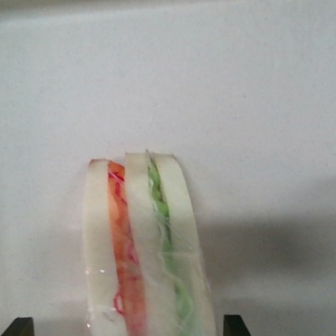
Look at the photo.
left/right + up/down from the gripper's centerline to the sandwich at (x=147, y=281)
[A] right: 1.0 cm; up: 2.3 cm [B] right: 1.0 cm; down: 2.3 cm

A

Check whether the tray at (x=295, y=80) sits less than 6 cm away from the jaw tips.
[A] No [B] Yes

A

